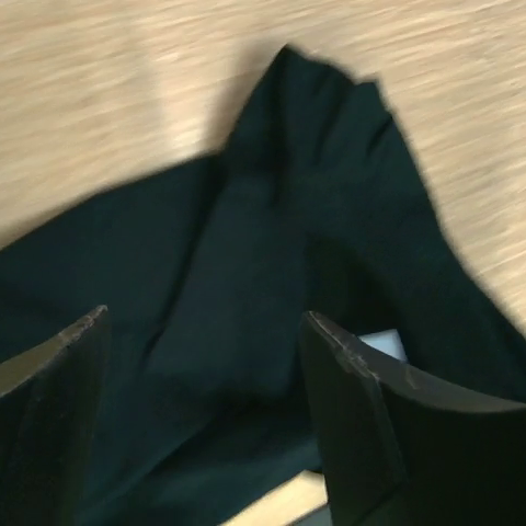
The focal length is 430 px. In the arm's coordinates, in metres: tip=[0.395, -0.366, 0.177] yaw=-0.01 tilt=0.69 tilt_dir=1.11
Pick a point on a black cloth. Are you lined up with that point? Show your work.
Black cloth: pixel (208, 254)
Where the gripper would land if lowered vertically: (133, 236)
Gap right in the image: about 0.053 m
Gap up in the image: about -0.017 m
Image right, in the arm's axes = (cos(yaw), sin(yaw)) = (cos(-0.01), sin(-0.01)) = (1.000, -0.010)
Image up, in the arm's axes = (-sin(yaw), cos(yaw)) = (0.010, 1.000)
Move = gap right * image right + gap up * image up = 0.053 * (1.000, -0.010) + (-0.017) * (0.010, 1.000) = (0.053, -0.018) m
Target = tip + move = (0.395, -0.366) + (0.053, -0.018) = (0.448, -0.384) m
Length of the move = sqrt(0.053^2 + (-0.018)^2) = 0.056 m
Lined up (within 0.02 m)? 0.056 >= 0.02, so no
